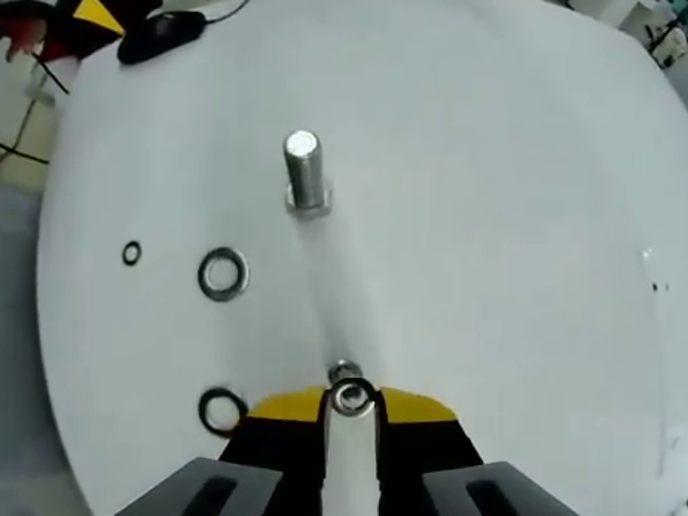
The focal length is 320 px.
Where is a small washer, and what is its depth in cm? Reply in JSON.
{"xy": [228, 255], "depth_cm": 19.6}
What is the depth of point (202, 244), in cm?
19.7
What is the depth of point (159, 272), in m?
0.191
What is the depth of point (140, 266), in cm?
19.2
